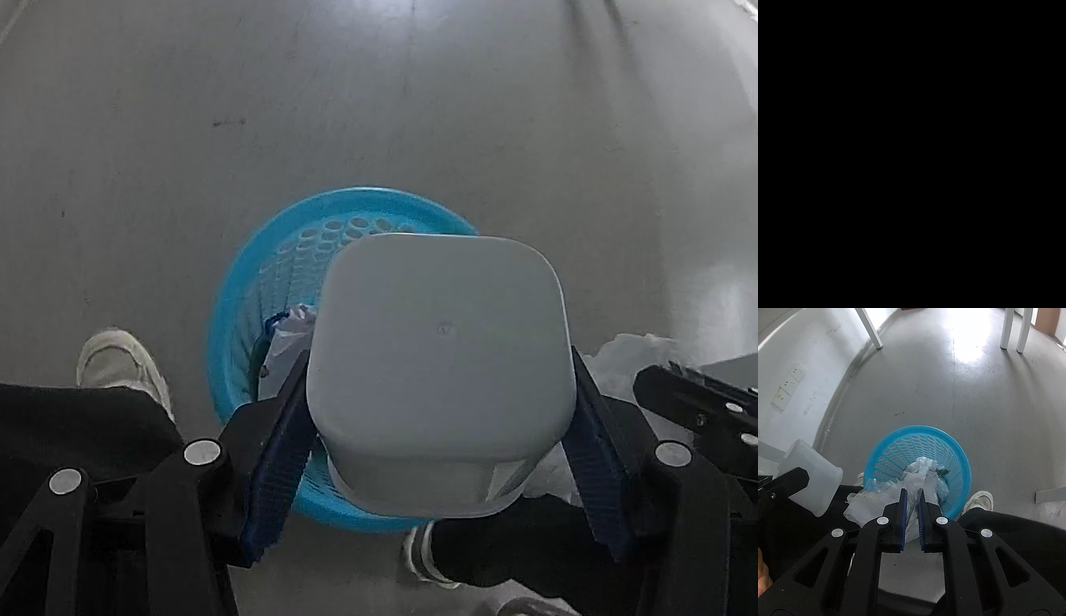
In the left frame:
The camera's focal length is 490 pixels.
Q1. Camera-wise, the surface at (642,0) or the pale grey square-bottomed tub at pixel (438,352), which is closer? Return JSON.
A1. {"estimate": "pale grey square-bottomed tub at pixel (438,352)"}

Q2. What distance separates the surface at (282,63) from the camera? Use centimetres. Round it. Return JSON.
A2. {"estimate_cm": 67}

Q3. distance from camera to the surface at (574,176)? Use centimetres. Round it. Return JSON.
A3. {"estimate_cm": 79}

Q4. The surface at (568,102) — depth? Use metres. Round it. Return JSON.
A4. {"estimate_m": 0.84}

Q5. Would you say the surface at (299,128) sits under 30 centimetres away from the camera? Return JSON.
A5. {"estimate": false}

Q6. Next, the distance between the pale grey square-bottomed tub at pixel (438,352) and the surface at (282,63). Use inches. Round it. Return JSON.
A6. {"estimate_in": 28}

